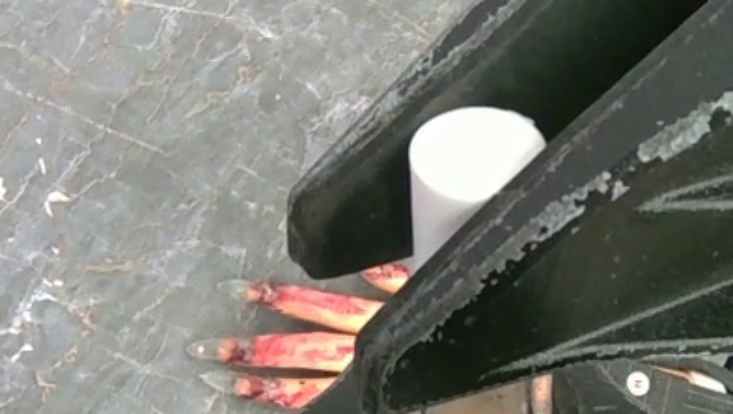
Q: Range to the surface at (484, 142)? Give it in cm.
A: Around 9.0 centimetres.
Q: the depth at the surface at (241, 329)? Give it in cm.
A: 40.1 centimetres or so.
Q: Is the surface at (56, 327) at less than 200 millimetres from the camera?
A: nope
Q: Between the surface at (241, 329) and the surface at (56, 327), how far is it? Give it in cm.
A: The distance is about 8.0 centimetres.
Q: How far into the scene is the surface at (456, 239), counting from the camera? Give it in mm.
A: It's roughly 85 millimetres from the lens.
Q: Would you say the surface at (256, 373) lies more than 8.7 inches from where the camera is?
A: yep
